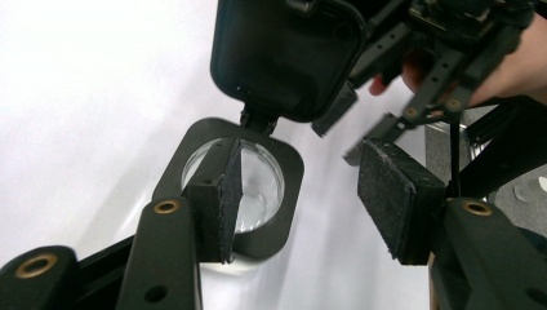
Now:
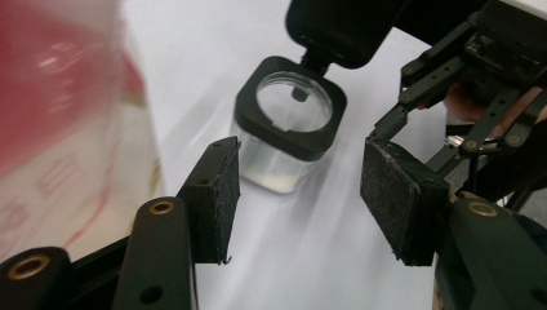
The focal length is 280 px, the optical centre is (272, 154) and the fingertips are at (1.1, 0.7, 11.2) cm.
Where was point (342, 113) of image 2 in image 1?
[300, 183]
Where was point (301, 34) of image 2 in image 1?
[236, 84]
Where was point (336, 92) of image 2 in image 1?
[288, 155]
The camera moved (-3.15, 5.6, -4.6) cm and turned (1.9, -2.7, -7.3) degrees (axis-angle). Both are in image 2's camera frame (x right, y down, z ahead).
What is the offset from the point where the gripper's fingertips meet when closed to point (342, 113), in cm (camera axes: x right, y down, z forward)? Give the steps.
In image 1: (300, 183)
Lens distortion: small
With the camera's turn undone = (300, 183) rotated by (-1.9, 2.7, 7.3) degrees = (309, 197)
Shift in y = 197 - 113 = 84 px
Pixels from centre = 197 - 154 = 43 px
Depth = (focal length * move down - pixels from centre * move ahead) / shift = (280 * 5.6 - 43 * (-4.6)) / 84 = (1568 - (-197.8)) / 84 = 1765.8 / 84 = 21.0 cm
Right of the camera = (x - centre x) * depth / focal length = (342 - 272) * 21.0 / 280 = 5.2 cm
Down from the camera = (y - centre y) * depth / focal length = (113 - 154) * 21.0 / 280 = -3.1 cm
Offset = (right, down, depth) - fingertips = (5.2, -3.1, 21.0) - (1.1, 0.7, 11.2) = (4.1, -3.8, 9.8) cm
If I closed now, would that point be between the fingertips? no
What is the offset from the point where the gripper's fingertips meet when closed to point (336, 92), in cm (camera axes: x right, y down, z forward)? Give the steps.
In image 1: (288, 155)
Lens distortion: small
With the camera's turn undone = (288, 155) rotated by (-1.9, 2.7, 7.3) degrees = (300, 167)
Shift in y = 167 - 92 = 75 px
Pixels from centre = 167 - 154 = 13 px
Depth = (focal length * move down - pixels from centre * move ahead) / shift = (280 * 5.6 - 13 * (-4.6)) / 75 = (1568 - (-59.8)) / 75 = 1627.8 / 75 = 21.7 cm
Right of the camera = (x - centre x) * depth / focal length = (336 - 272) * 21.7 / 280 = 5.0 cm
Down from the camera = (y - centre y) * depth / focal length = (92 - 154) * 21.7 / 280 = -4.8 cm
Offset = (right, down, depth) - fingertips = (5.0, -4.8, 21.7) - (1.1, 0.7, 11.2) = (3.9, -5.5, 10.5) cm
If I closed now, would that point be between the fingertips? no
